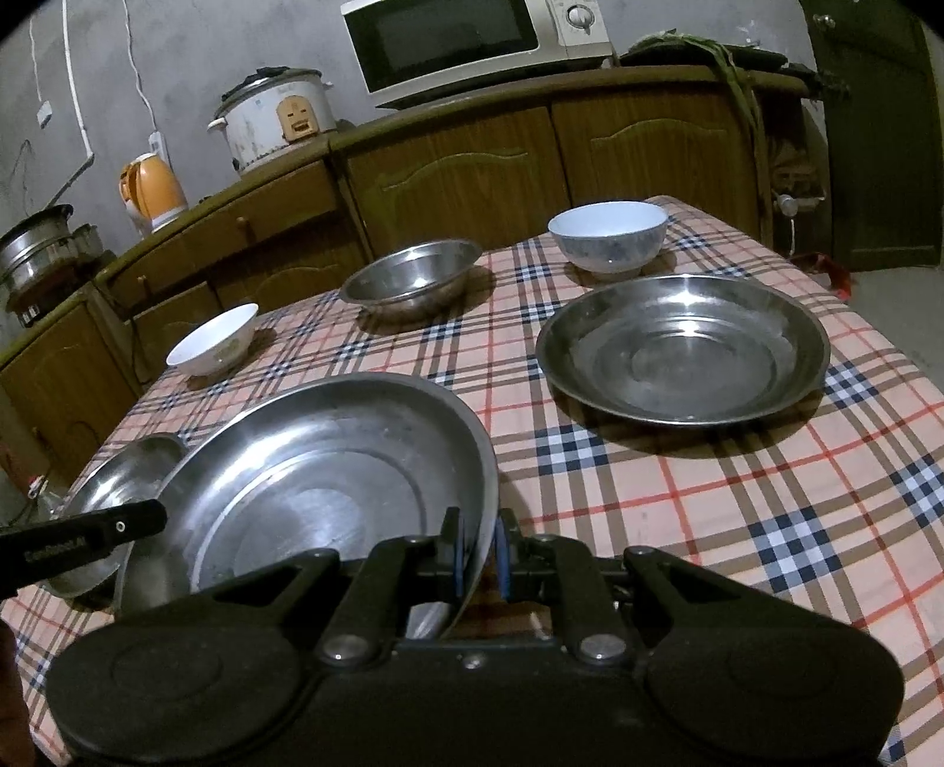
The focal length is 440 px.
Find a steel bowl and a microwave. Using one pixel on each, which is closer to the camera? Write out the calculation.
Steel bowl: at (411, 270), depth ≈ 52.8 cm
Microwave: at (420, 52), depth ≈ 59.9 cm
Comparison: 52.8 < 59.9
Answer: steel bowl
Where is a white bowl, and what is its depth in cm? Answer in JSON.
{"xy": [211, 353], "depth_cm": 47.3}
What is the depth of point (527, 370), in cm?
34.1
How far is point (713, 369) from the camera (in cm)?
27.5
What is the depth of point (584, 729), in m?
0.040
